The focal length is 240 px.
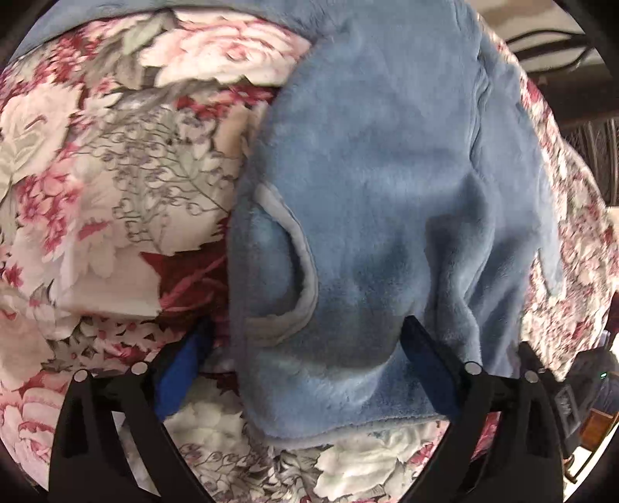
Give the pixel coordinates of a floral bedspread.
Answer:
(97, 174)

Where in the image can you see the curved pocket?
[286, 279]

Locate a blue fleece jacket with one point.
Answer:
(387, 155)

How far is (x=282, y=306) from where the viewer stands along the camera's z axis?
0.271 feet

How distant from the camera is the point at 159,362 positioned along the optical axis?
62mm
